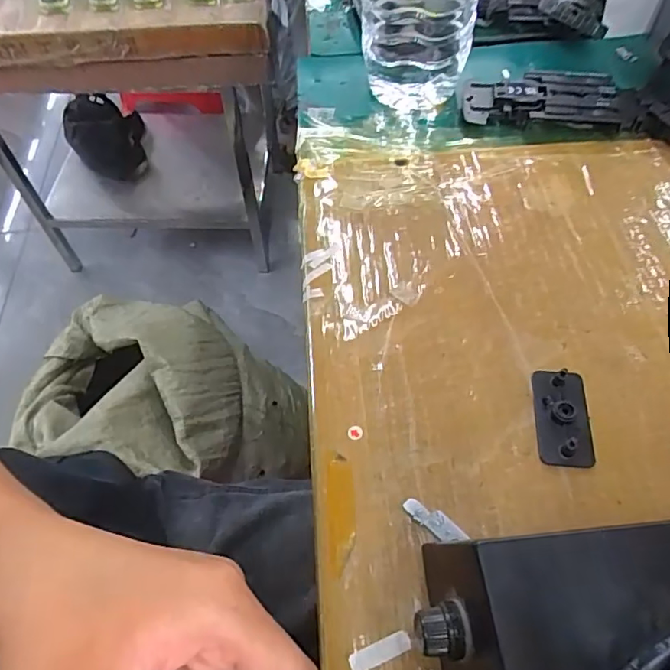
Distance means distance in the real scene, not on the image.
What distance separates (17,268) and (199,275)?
467 mm

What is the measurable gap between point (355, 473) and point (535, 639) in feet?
0.302

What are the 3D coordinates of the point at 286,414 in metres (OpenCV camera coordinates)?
(-0.082, 0.134, 0.898)

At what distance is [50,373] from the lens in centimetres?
87.1

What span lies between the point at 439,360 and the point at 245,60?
0.785 metres

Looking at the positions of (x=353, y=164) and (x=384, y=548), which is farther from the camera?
(x=353, y=164)

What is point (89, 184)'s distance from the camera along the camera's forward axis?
1622 millimetres

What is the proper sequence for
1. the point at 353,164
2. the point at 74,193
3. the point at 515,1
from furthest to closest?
1. the point at 74,193
2. the point at 515,1
3. the point at 353,164

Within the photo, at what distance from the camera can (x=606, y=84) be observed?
12.68 inches

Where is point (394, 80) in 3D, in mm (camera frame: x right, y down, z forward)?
(38, -163, 343)

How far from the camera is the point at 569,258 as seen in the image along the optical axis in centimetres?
26.0

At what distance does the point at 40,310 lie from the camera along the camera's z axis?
4.394 feet

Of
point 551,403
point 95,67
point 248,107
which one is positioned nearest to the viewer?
point 551,403

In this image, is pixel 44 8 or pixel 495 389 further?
pixel 44 8

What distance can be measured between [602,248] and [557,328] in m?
0.058

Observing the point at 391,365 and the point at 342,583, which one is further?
the point at 391,365

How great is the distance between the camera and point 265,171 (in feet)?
4.863

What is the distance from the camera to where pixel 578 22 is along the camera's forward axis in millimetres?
355

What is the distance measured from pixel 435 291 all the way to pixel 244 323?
1.021m

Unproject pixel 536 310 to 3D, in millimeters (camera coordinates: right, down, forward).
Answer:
(92, -11, 245)

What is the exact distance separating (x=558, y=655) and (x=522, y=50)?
0.369 m

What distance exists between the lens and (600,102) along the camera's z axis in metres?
0.316

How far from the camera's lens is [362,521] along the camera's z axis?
0.198 meters
